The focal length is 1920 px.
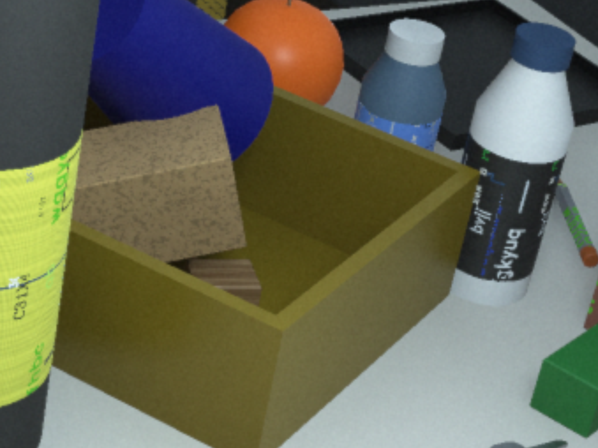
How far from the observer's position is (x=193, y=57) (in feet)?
3.083

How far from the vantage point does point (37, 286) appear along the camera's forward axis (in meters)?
0.774

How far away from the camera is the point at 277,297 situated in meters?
0.975

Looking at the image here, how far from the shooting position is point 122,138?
0.940 meters

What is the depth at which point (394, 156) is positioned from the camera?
0.987 meters

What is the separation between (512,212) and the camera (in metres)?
0.982

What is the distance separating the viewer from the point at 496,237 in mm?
989

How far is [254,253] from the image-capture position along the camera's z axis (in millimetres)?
1008
